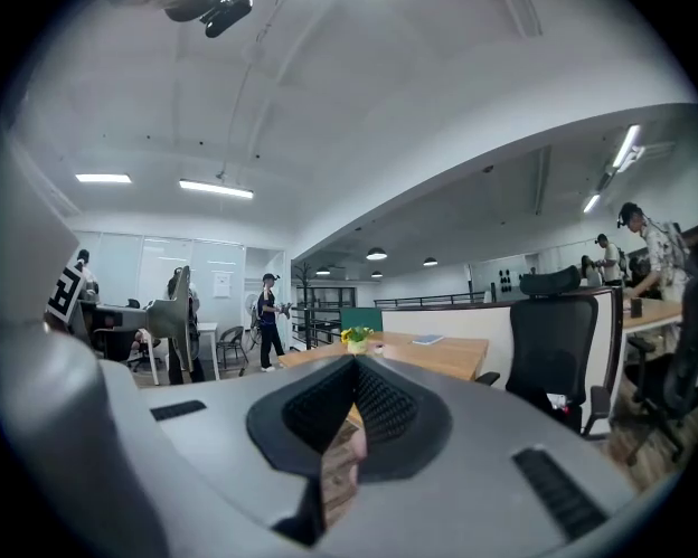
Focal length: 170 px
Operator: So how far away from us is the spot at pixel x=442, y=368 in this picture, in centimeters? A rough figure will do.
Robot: I'd say 67 cm.
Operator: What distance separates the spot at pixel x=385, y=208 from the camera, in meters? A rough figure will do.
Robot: Approximately 1.84 m.
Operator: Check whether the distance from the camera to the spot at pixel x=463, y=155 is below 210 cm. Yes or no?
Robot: Yes
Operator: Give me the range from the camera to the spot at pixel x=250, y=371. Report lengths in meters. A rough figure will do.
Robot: The depth is 2.37 m.
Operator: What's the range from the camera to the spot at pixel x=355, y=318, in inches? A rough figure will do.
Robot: The spot at pixel x=355, y=318 sits about 77 in away.
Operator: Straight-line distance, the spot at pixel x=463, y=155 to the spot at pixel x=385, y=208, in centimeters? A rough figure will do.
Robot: It comes to 99 cm.
